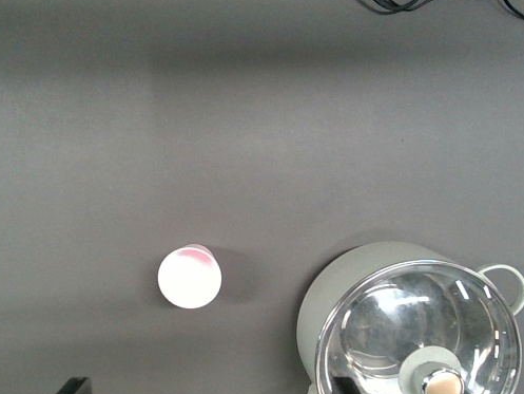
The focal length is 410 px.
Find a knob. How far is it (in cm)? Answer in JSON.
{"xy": [442, 388], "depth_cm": 41.2}
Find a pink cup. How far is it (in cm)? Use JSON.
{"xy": [189, 278], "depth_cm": 49.5}
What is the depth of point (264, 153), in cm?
55.7
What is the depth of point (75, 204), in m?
0.564
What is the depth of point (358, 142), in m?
0.556
